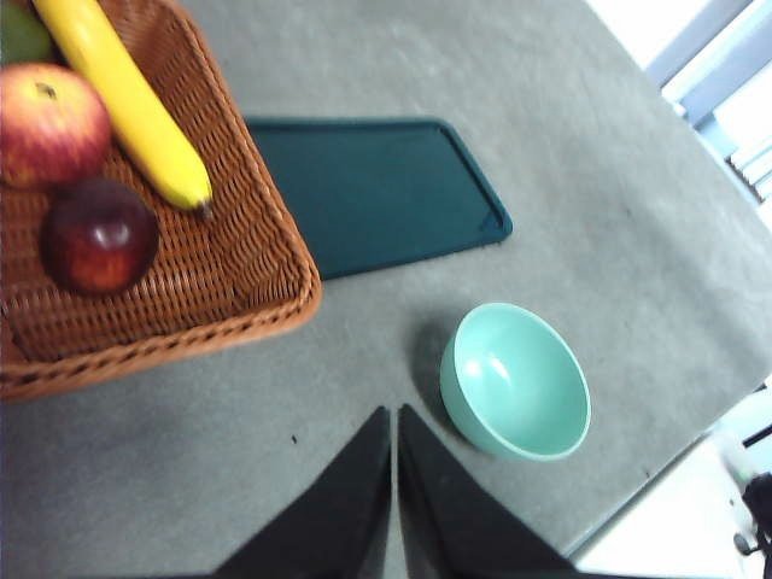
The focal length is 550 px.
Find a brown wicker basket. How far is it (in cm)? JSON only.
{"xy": [253, 273], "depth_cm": 36.6}
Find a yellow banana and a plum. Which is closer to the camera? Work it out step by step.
Yellow banana: at (127, 101), depth ≈ 36.1 cm
Plum: at (99, 237), depth ≈ 28.9 cm
Compare the depths: 28.9 < 36.1
Answer: plum
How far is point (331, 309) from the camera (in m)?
0.418
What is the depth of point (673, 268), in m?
0.695
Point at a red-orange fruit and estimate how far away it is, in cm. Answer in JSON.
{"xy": [47, 122], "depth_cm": 30.1}
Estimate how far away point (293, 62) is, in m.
0.551
